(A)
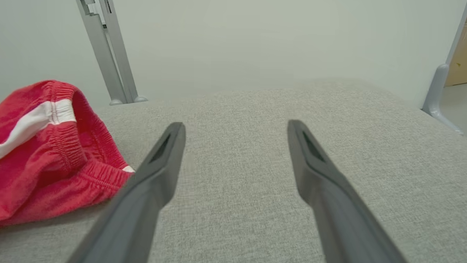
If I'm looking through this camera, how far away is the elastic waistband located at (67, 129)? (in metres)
Maybe 0.203 metres.
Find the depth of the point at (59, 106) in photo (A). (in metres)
0.206 metres or so.
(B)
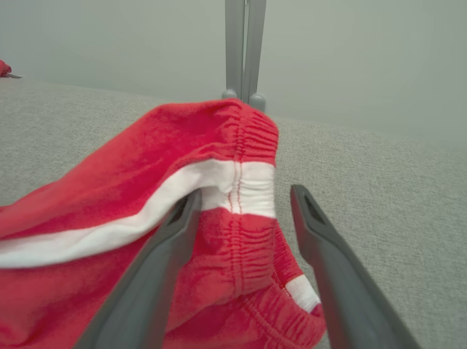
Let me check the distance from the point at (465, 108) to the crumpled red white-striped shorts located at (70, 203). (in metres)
0.672 metres
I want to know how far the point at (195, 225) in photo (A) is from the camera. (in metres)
0.219 metres, roughly.
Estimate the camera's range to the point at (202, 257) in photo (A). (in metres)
Roughly 0.198 metres from the viewpoint.
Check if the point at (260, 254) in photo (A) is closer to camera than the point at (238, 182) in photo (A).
Yes
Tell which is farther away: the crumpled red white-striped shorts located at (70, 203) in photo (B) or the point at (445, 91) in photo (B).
The point at (445, 91) in photo (B) is the more distant one.
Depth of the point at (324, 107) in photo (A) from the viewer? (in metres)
That's 0.370 metres.
